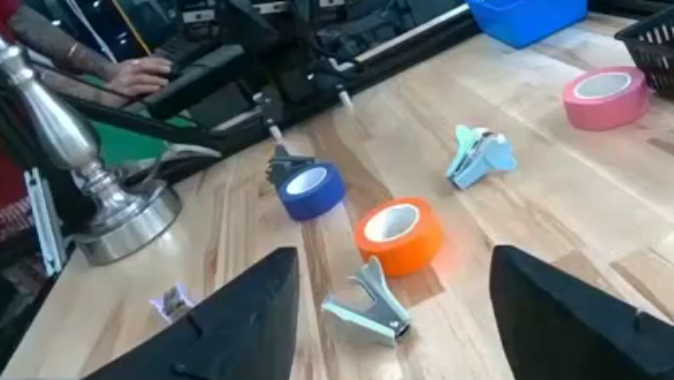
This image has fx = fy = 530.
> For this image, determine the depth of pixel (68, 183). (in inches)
26.0
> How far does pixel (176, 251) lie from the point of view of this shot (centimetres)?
56.3
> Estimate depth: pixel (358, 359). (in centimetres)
32.2
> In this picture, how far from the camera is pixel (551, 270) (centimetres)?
9.0
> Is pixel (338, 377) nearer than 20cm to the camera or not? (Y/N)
N
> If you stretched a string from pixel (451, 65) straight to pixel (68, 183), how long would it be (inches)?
20.1
